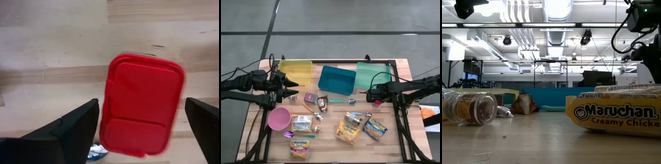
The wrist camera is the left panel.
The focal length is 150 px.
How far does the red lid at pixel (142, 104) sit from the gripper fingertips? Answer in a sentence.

The distance from the fingertips to the red lid at pixel (142, 104) is 0.7 inches.

